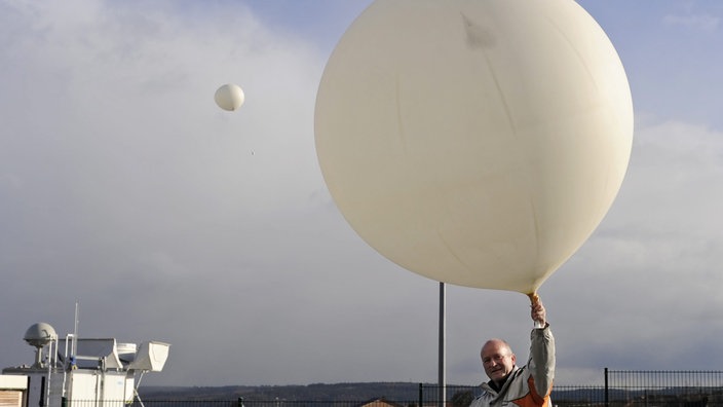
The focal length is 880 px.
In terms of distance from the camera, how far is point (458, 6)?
14.3ft

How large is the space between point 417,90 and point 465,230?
27.8 inches

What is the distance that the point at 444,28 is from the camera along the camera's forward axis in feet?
14.0

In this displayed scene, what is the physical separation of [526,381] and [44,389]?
1537 cm

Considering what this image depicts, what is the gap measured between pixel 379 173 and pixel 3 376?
49.3ft

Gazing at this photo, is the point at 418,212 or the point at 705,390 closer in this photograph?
the point at 418,212

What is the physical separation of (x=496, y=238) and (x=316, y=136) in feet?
4.03

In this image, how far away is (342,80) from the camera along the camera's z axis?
14.9 ft

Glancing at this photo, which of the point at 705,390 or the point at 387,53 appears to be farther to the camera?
the point at 705,390

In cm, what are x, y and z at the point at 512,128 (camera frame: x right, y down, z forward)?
(70, -34, 407)

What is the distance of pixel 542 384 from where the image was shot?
4176 mm

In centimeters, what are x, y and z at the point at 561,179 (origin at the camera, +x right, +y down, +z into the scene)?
(95, -11, 417)

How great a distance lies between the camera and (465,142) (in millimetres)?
4094

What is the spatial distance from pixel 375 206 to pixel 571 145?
998 millimetres

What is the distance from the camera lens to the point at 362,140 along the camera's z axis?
435 centimetres

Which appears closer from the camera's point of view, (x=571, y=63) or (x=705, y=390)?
(x=571, y=63)

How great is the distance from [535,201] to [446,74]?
0.74m

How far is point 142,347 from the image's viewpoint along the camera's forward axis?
19.3 meters

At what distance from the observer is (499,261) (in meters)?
4.34

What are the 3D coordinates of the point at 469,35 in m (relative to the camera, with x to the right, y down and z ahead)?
(0.52, -0.80, 4.20)

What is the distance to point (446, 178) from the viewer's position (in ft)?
13.6
